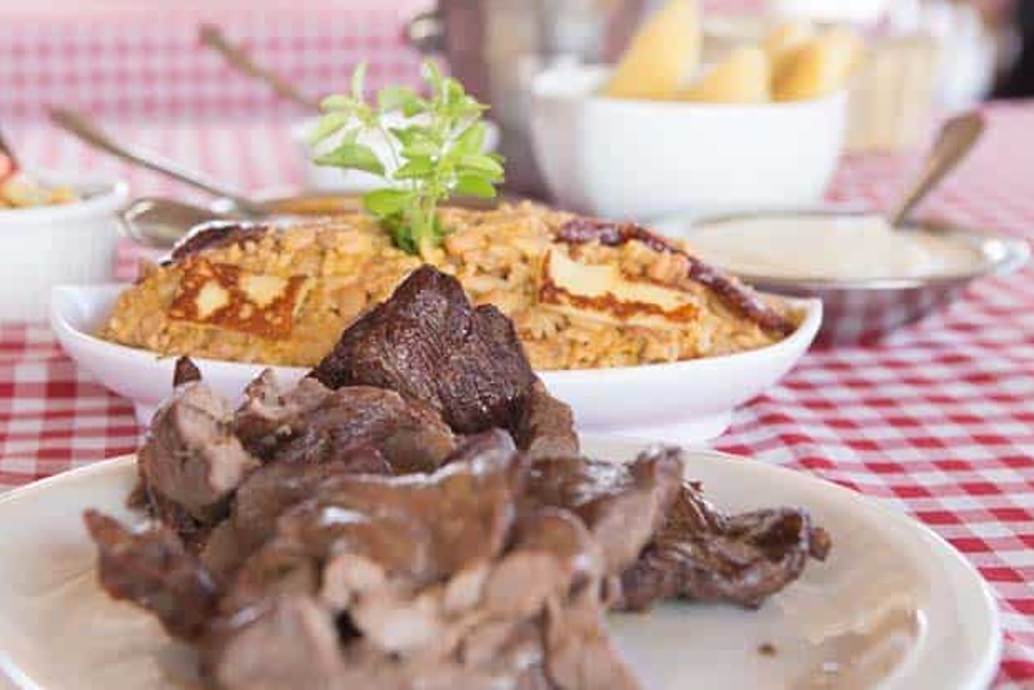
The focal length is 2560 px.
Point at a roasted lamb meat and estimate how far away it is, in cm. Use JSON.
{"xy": [422, 539], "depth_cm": 67.8}
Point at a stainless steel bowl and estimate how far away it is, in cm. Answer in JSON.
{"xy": [888, 295], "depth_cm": 98.8}
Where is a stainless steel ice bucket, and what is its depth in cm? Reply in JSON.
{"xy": [535, 17], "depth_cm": 124.8}
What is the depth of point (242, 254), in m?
0.91
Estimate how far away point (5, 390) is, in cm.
97.1
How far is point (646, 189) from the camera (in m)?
1.12
